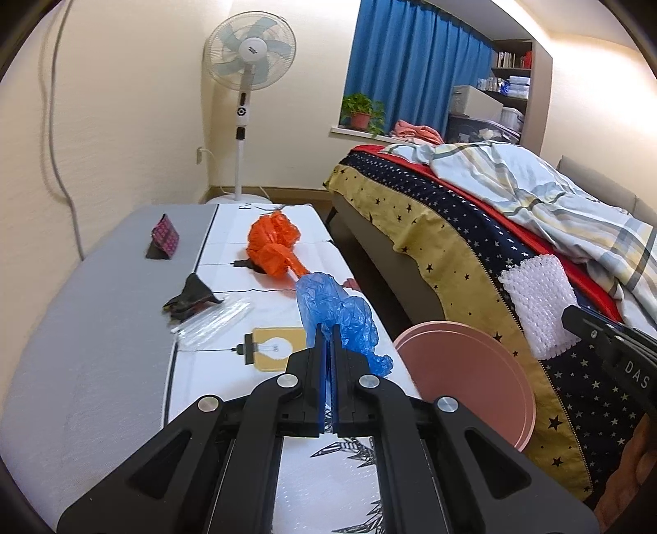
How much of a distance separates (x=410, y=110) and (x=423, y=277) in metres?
2.13

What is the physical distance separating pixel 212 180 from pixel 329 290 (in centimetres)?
154.8

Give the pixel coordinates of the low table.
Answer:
[102, 328]

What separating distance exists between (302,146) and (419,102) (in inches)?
54.49

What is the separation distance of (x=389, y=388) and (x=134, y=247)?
0.47 meters

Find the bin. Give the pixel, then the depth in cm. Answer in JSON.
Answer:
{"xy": [464, 369], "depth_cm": 37.8}

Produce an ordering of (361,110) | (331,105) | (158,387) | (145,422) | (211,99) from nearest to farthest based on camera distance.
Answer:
(145,422), (158,387), (211,99), (331,105), (361,110)

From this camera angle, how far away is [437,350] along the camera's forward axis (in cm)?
38.2

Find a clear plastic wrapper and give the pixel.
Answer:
(214, 321)

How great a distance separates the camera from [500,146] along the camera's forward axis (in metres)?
0.58

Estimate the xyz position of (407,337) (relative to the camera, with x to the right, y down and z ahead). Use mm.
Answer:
(114, 99, 343)

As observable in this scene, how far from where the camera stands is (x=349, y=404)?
0.235ft

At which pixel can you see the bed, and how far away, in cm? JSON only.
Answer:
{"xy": [472, 229], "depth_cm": 41.6}

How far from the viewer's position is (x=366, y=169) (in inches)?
34.60

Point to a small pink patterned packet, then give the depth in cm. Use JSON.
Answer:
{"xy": [164, 240], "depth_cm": 34.1}

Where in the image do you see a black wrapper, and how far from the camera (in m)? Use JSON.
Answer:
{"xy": [190, 297], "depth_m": 0.272}

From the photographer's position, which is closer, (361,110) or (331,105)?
(331,105)

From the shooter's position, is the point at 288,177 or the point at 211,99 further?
the point at 288,177

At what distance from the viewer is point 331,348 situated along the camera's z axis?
102mm

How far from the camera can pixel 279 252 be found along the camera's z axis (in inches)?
12.77

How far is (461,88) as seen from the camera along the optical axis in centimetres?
172.9

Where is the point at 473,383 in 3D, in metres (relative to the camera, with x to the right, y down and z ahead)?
(0.258, 0.207, 0.365)

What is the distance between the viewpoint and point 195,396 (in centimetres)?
18.4
